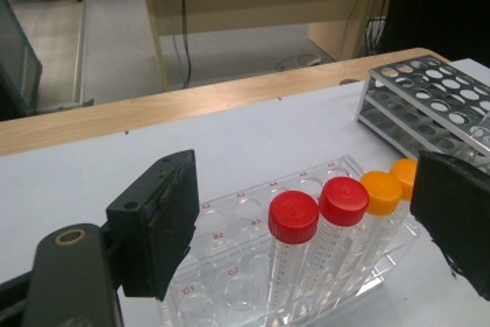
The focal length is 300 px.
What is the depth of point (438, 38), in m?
1.227
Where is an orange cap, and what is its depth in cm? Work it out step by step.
Position in the image: (381, 185)
Opposite edges: (379, 171), (386, 214)
Span in the image = √((386 - 379)² + (214 - 171)²) = 44 px
True span ≈ 2.1 cm
Depth = focal length · true span / span in the image = 300 · 2.1 / 44 = 14.3 cm
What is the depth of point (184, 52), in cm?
198.8
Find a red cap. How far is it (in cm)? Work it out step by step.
Position in the image: (293, 213)
Opposite edges: (293, 191), (293, 244)
Span in the image = 244 - 191 = 53 px
True span ≈ 2.2 cm
Depth = focal length · true span / span in the image = 300 · 2.2 / 53 = 12.5 cm
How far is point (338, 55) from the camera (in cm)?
192.0
